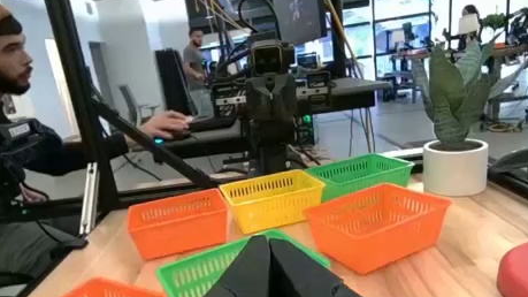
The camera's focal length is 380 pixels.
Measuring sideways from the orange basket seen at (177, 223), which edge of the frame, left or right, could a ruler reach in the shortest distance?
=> Left
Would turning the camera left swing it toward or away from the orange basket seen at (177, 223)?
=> Toward
